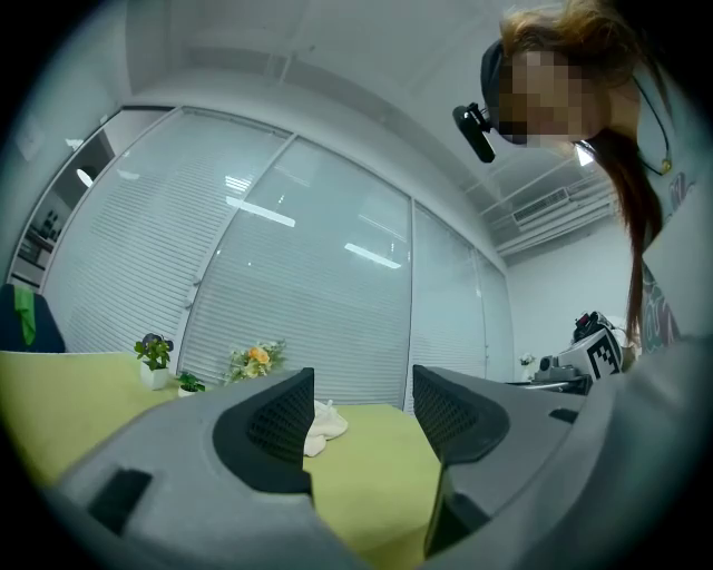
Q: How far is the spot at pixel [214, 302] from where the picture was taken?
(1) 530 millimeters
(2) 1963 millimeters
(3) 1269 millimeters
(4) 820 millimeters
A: (1)
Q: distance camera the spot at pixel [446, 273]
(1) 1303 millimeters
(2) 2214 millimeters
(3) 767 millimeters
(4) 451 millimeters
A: (1)
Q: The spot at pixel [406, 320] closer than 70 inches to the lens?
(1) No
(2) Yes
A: (2)
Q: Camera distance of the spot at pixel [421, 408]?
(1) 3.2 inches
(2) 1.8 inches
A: (1)
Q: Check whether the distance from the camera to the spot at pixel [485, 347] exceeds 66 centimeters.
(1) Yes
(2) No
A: (1)
